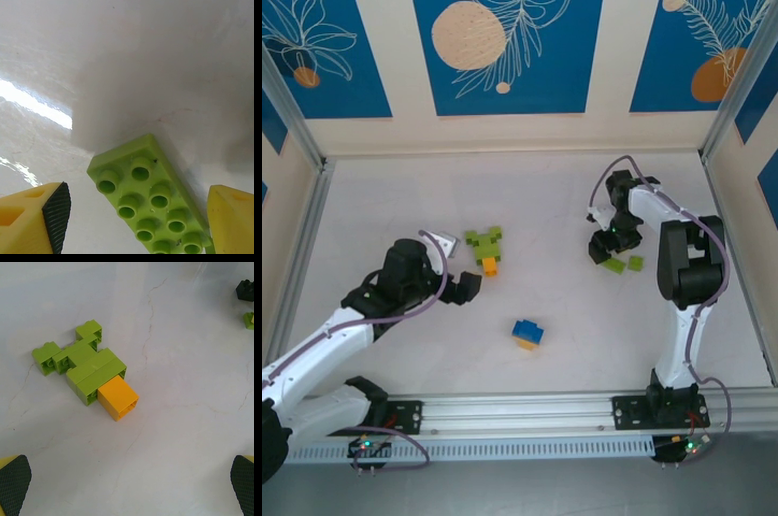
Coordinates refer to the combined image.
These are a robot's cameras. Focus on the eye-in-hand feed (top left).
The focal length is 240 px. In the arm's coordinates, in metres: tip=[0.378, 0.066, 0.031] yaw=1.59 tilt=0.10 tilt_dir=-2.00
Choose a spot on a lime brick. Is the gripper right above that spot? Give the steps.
Lime brick: at (150, 206)
Where the gripper would land: (138, 187)
Gap right in the picture ≈ 0.005 m
Gap up in the picture ≈ -0.011 m
Picture right, in the arm's axes = (cos(yaw), sin(yaw)) = (cos(1.59), sin(1.59)) = (-0.019, 1.000)
Picture up, in the arm's axes = (-sin(yaw), cos(yaw)) = (-1.000, -0.019)
Move = gap right × picture right + gap up × picture up = 0.005 × (-0.019, 1.000) + (-0.011) × (-1.000, -0.019) = (0.011, 0.005) m
Goal = tip + move = (0.378, 0.066) + (0.011, 0.005) = (0.389, 0.071) m
Distance to move = √(0.011² + 0.005²) = 0.012 m
Lined up (within 0.02 m)? 0.012 < 0.02, so yes
